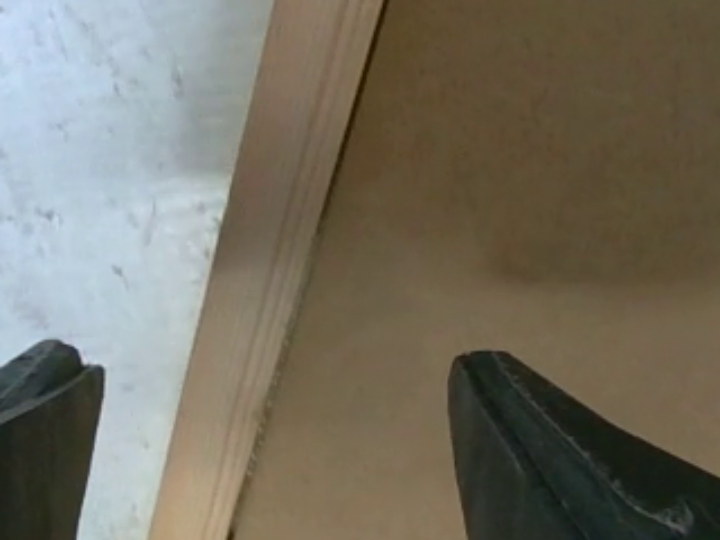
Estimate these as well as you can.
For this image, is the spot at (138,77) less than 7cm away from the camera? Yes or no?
no
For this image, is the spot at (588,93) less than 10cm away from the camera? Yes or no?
no
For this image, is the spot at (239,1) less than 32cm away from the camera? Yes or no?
yes
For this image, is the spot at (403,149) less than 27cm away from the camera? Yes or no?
yes
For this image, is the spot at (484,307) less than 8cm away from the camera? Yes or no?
no
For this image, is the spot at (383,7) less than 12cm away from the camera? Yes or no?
no
